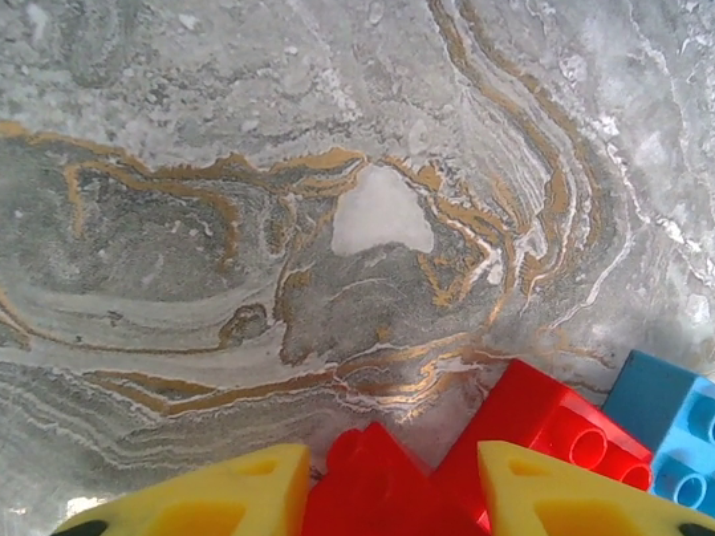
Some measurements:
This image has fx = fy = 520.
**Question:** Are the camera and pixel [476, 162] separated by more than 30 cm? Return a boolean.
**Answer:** false

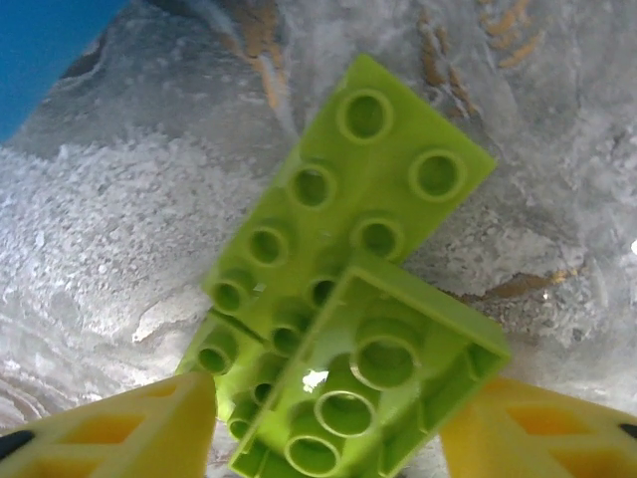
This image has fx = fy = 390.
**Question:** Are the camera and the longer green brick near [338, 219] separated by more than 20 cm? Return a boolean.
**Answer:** false

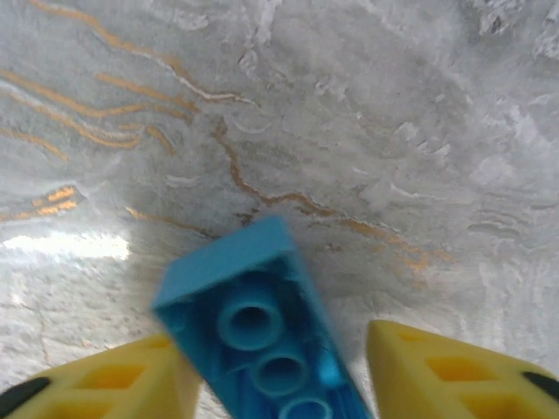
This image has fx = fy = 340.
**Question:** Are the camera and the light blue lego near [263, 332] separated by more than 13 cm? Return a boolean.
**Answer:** false

